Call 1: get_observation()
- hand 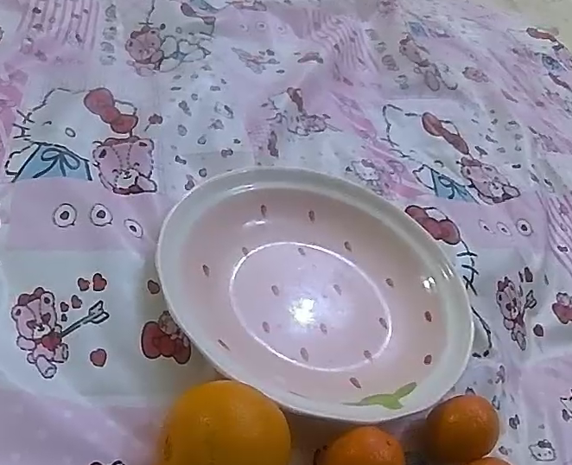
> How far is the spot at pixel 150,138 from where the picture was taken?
38.5 cm.
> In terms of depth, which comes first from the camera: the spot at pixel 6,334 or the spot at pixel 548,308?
The spot at pixel 6,334.
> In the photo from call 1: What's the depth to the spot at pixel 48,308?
25.8 cm.
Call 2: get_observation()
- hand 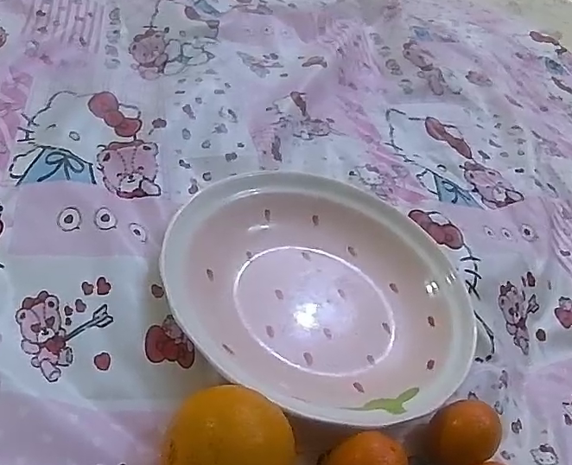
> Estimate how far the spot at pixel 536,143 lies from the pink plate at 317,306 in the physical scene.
34.9 cm.
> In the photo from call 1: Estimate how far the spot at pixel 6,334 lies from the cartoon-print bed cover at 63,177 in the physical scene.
12.5 cm.
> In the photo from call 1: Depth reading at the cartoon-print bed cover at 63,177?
32.5 cm.
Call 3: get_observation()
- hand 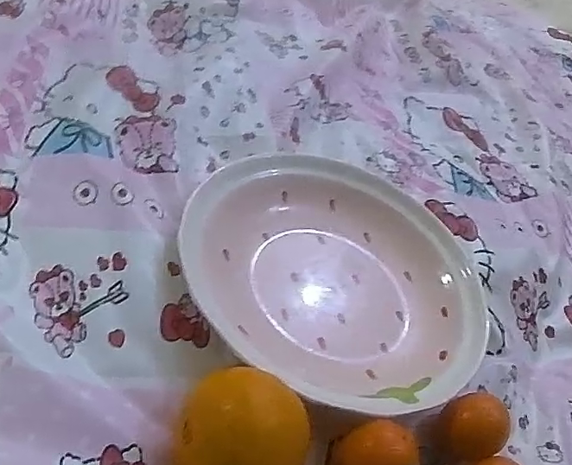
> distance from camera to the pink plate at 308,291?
32.5 cm.
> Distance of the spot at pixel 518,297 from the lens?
37.4 cm.
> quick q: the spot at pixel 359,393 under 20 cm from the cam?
No.
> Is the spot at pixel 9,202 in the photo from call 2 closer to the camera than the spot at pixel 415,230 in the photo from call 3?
Yes.
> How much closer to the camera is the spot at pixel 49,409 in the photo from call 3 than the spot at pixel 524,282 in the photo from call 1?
18.8 cm.
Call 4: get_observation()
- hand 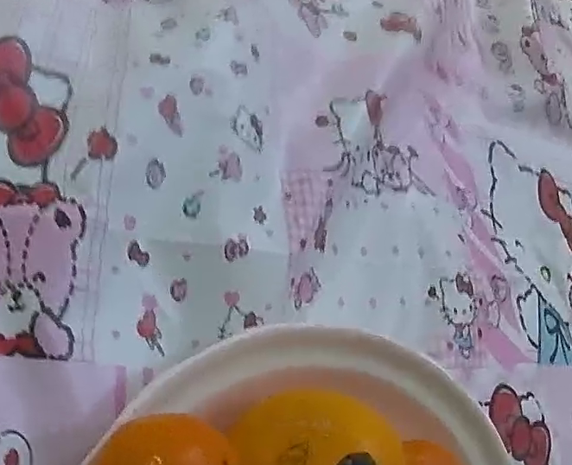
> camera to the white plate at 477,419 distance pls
20.7 cm.
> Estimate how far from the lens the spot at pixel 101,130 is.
18.6 cm.
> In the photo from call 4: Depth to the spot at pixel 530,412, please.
23.5 cm.
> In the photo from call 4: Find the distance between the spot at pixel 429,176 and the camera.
27.5 cm.
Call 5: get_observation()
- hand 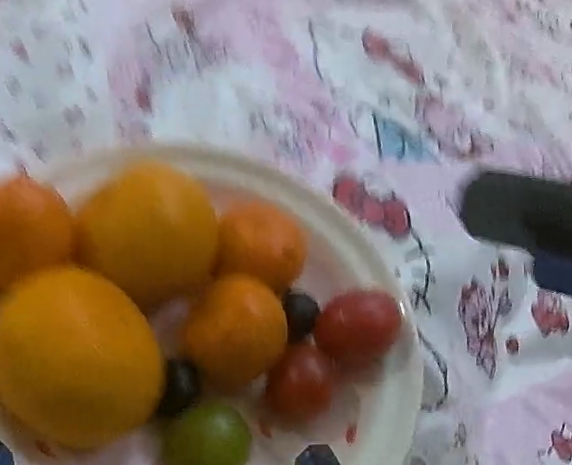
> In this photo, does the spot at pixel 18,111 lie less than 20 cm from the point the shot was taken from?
No.
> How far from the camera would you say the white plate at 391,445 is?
19.8 cm.
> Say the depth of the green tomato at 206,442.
17.7 cm.
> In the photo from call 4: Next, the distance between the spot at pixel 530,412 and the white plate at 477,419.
5.1 cm.
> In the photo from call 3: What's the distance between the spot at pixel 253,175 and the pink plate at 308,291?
8.7 cm.
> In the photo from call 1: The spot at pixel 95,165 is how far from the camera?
34.7 cm.
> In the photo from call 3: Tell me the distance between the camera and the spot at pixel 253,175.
35.7 cm.
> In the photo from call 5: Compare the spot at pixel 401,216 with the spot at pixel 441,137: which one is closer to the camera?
The spot at pixel 401,216.
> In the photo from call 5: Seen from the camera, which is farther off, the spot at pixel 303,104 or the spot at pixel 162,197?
The spot at pixel 303,104.
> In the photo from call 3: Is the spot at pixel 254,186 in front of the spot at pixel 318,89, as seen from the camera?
Yes.
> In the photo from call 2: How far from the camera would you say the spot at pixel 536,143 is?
52.4 cm.
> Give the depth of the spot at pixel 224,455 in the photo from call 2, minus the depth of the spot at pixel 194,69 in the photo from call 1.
-26.5 cm.
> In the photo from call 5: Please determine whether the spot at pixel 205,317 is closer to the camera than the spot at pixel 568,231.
No.
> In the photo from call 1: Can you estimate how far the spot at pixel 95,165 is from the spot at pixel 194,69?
16.4 cm.
